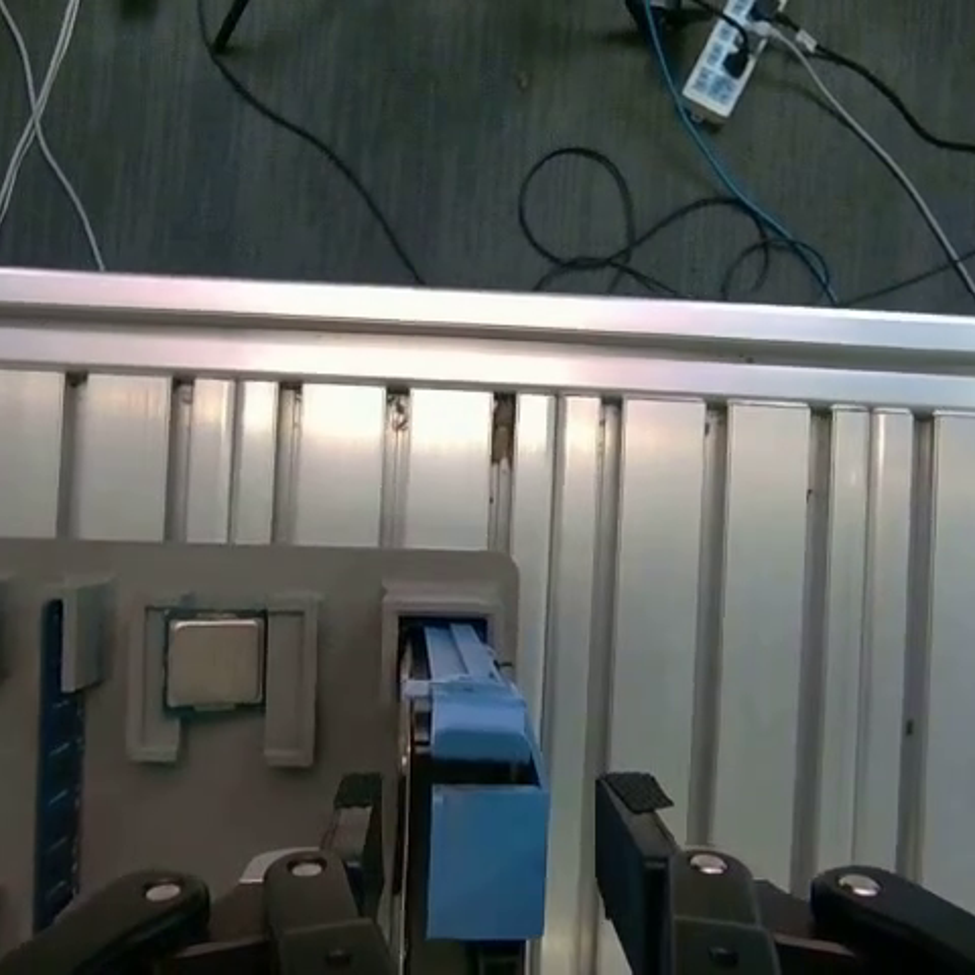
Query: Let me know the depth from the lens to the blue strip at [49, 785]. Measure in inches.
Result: Roughly 10.5 in
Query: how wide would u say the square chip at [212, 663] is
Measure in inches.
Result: Roughly 1.3 in
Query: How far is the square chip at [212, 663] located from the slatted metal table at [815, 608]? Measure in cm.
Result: Roughly 22.4 cm
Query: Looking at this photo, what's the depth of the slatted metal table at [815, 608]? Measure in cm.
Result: Roughly 30.5 cm
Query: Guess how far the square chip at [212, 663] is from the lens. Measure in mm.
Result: Roughly 280 mm
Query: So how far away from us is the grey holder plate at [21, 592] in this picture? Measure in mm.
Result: Roughly 286 mm
